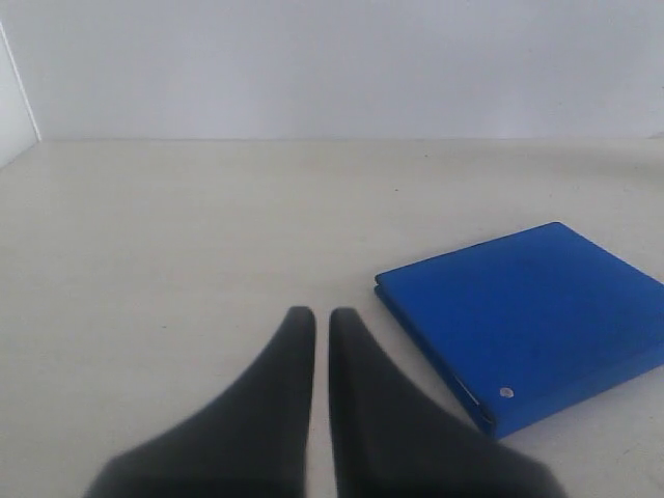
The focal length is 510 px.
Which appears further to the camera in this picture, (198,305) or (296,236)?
(296,236)

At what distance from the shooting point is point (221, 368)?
13.89 inches

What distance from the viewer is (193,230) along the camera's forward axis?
0.505m

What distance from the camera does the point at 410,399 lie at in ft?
0.248

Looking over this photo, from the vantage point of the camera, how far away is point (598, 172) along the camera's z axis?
0.580 meters

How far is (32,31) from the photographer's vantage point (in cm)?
63.1

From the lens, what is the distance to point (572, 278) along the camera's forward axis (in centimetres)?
39.5

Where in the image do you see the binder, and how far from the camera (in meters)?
[529, 310], 0.365 meters

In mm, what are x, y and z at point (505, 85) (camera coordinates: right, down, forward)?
(216, -172, 631)

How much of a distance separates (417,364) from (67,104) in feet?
1.917

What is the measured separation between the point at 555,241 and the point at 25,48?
0.652 metres

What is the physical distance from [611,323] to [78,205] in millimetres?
514

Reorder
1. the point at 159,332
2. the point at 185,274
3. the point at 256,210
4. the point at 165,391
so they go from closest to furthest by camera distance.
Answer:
the point at 165,391
the point at 159,332
the point at 185,274
the point at 256,210

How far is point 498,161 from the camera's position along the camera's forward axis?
615 millimetres

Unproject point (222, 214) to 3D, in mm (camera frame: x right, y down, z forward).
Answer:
(-112, -12, 531)

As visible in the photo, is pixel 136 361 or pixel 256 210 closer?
pixel 136 361

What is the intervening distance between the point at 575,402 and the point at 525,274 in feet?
0.378

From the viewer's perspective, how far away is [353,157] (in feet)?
2.103
